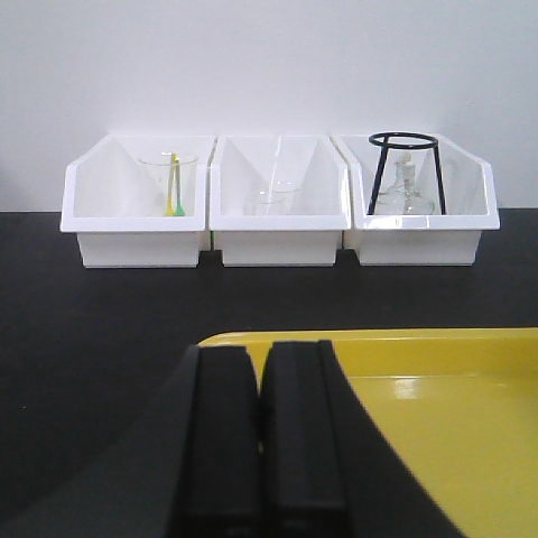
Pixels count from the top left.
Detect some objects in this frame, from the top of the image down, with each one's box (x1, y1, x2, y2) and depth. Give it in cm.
- black ring stand: [368, 132, 446, 215], 73.7 cm
- white plastic bin: [332, 134, 500, 266], 61.7 cm
- white plastic bin: [210, 136, 351, 266], 79.3 cm
- white plastic bin: [61, 136, 215, 268], 73.1 cm
- clear glass flask: [374, 151, 435, 215], 69.3 cm
- clear glass beaker: [139, 151, 198, 216], 69.1 cm

